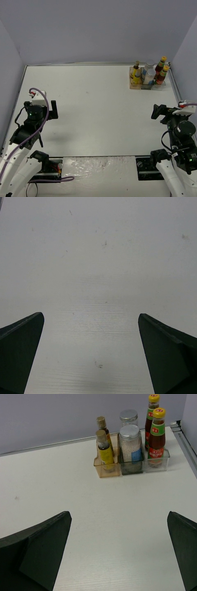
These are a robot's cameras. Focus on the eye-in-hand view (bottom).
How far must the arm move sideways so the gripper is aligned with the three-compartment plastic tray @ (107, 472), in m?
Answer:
left by 0.038 m
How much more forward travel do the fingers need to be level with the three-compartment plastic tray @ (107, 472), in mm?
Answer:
roughly 321 mm
